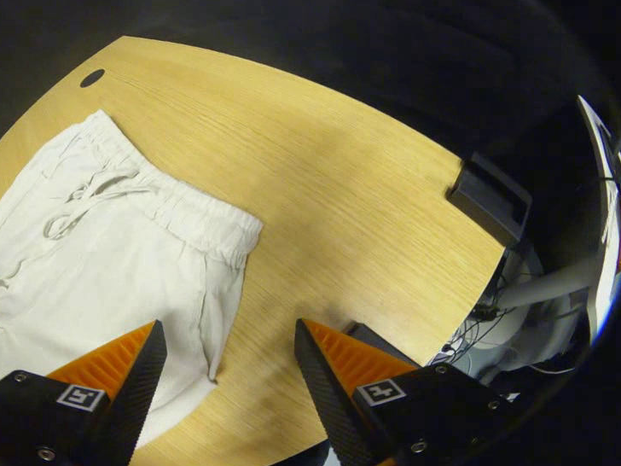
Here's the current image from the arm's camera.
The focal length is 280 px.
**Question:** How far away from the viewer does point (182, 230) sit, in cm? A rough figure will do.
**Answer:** 17

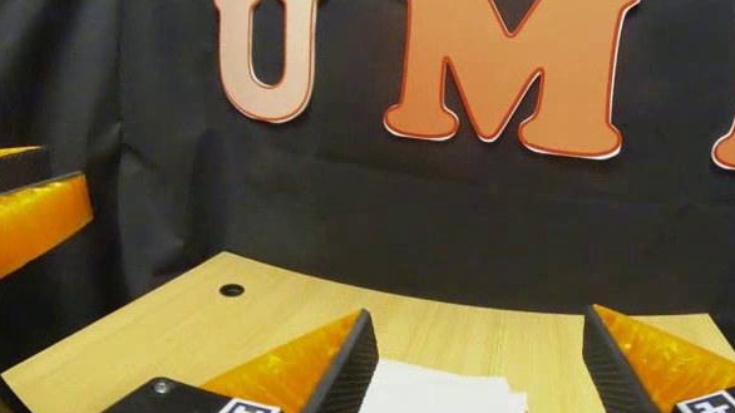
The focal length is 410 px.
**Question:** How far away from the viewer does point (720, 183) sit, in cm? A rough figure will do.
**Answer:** 44

